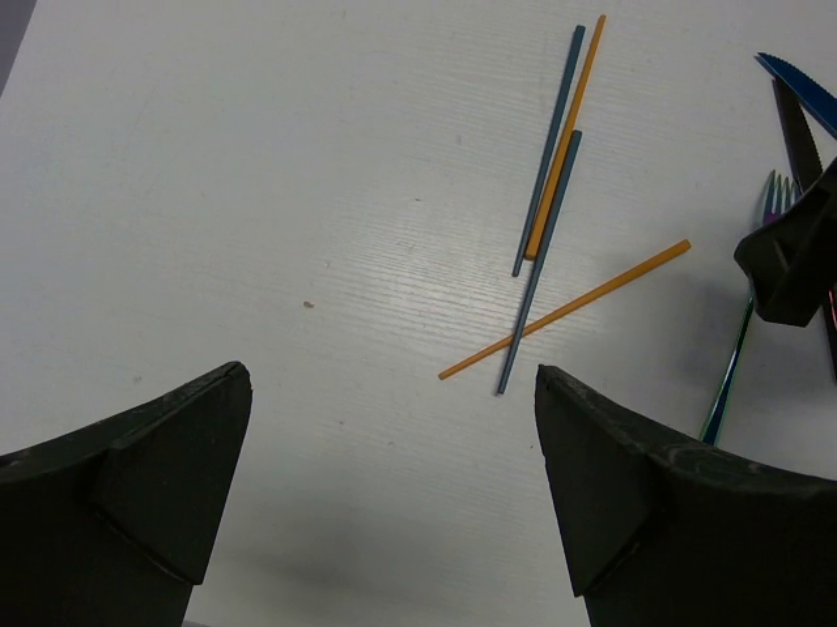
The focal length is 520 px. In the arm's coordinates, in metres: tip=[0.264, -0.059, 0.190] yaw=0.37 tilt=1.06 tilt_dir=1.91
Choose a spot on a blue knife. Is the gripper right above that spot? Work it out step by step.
Blue knife: pixel (812, 94)
Where the gripper would land: (390, 394)
Offset right in the picture: about 0.292 m
Offset up in the picture: about 0.206 m
Picture right, in the arm's axes = (cos(yaw), sin(yaw)) = (cos(0.37), sin(0.37)) = (0.932, 0.362)
Picture up, in the arm's axes = (-sin(yaw), cos(yaw)) = (-0.362, 0.932)
Move = offset right * picture right + offset up * picture up = 0.292 * (0.932, 0.362) + 0.206 * (-0.362, 0.932) = (0.198, 0.298) m
Goal = tip + move = (0.264, -0.059) + (0.198, 0.298) = (0.462, 0.239) m
Distance to move = sqrt(0.198^2 + 0.298^2) = 0.358 m
Lined up (within 0.02 m)? 0.358 >= 0.02, so no
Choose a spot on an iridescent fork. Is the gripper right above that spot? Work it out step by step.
Iridescent fork: pixel (782, 195)
Where the gripper would land: (390, 394)
Offset right in the picture: about 0.263 m
Offset up in the picture: about 0.132 m
Picture right, in the arm's axes = (cos(yaw), sin(yaw)) = (cos(0.37), sin(0.37)) = (0.932, 0.362)
Picture up, in the arm's axes = (-sin(yaw), cos(yaw)) = (-0.362, 0.932)
Move = offset right * picture right + offset up * picture up = 0.263 * (0.932, 0.362) + 0.132 * (-0.362, 0.932) = (0.197, 0.218) m
Goal = tip + move = (0.264, -0.059) + (0.197, 0.218) = (0.461, 0.159) m
Distance to move = sqrt(0.197^2 + 0.218^2) = 0.294 m
Lined up (within 0.02 m)? 0.294 >= 0.02, so no
